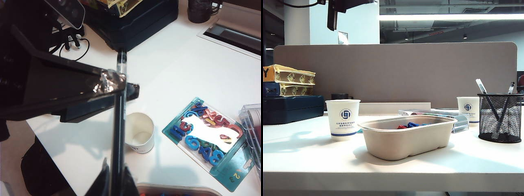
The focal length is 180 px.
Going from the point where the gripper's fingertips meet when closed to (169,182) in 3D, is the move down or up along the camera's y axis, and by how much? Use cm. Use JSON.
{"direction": "down", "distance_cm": 13.4}

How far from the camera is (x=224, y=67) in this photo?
503mm

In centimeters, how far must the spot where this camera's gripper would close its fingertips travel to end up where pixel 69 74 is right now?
7.2

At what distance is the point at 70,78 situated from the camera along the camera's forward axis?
128 millimetres

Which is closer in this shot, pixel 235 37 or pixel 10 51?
pixel 10 51

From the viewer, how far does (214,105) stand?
0.449 metres

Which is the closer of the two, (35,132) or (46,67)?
(46,67)

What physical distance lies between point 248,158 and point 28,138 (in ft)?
5.046

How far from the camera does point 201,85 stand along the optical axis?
488mm

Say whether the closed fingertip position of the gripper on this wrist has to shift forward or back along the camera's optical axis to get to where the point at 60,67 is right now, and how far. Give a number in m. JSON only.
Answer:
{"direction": "forward", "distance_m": 0.034}

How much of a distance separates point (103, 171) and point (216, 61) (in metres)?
0.515

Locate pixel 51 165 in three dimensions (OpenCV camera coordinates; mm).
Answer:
(-485, 402, 1108)

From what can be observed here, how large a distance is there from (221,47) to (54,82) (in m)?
0.538

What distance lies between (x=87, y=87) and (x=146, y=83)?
16.32 inches

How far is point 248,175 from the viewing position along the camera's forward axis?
352mm

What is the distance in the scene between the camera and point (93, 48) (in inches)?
26.69

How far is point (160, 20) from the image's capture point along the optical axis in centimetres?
62.2

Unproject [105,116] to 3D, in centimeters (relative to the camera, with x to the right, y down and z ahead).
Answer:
(-7.3, 5.1, 49.9)

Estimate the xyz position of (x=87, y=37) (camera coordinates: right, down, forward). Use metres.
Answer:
(-0.175, -0.234, 0.724)

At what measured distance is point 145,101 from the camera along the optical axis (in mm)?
498

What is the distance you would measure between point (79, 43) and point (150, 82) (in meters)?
0.357

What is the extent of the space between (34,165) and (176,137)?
1030mm

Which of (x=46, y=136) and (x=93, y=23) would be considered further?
(x=93, y=23)

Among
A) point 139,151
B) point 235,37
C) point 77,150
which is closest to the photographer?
point 139,151

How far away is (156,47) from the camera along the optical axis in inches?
23.93

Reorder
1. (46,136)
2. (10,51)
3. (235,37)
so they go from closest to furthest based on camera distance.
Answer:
(10,51)
(46,136)
(235,37)

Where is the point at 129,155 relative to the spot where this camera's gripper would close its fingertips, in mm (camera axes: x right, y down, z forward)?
(0, 96, 328)
